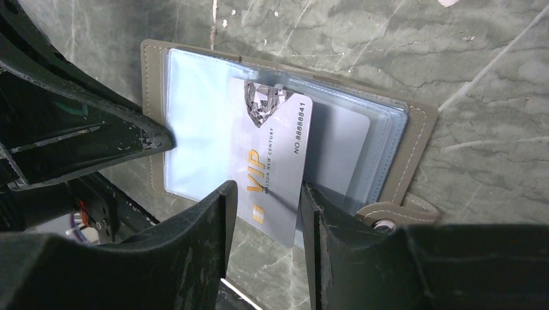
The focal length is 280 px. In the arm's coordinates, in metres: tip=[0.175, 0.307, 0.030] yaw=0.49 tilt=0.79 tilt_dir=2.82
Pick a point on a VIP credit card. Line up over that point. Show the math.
VIP credit card: pixel (269, 110)
Going straight down, the gripper lands at: (269, 188)
Offset right in the picture ≈ 0.002 m
Offset up in the picture ≈ 0.041 m
Picture right, in the arm's axes = (cos(yaw), sin(yaw)) = (cos(0.49), sin(0.49)) = (0.882, 0.471)
Picture up, in the arm's axes = (-sin(yaw), cos(yaw)) = (-0.471, 0.882)
Move = offset right · picture right + offset up · picture up = 0.002 · (0.882, 0.471) + 0.041 · (-0.471, 0.882) = (-0.018, 0.037) m
New position = tip + move = (0.175, 0.307) + (-0.018, 0.037) = (0.157, 0.344) m
Distance to move = √((-0.018)² + 0.037²) = 0.041 m
Lined up to begin with (within 0.02 m)? 0.041 ≥ 0.02, so no
